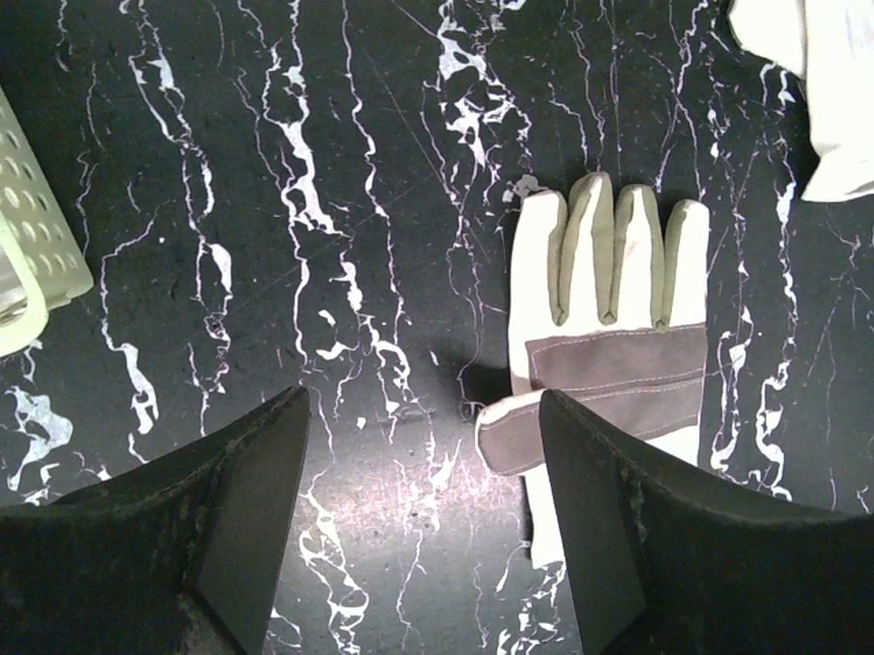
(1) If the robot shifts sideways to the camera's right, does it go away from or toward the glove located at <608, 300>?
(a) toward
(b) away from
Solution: a
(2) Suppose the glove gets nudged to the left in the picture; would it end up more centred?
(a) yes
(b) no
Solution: a
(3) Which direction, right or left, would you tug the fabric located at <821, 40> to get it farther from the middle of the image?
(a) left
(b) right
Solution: b
